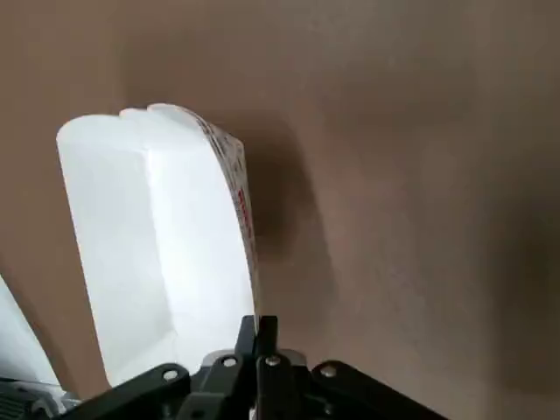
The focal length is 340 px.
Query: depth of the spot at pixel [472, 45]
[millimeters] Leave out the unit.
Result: 149
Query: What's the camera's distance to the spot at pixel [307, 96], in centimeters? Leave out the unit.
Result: 18.1
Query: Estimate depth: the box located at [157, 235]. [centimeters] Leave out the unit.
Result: 20.1
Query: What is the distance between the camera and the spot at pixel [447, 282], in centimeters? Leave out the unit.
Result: 19.3
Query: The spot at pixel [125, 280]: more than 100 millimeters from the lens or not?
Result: yep
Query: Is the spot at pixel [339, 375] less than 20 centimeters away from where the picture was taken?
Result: yep
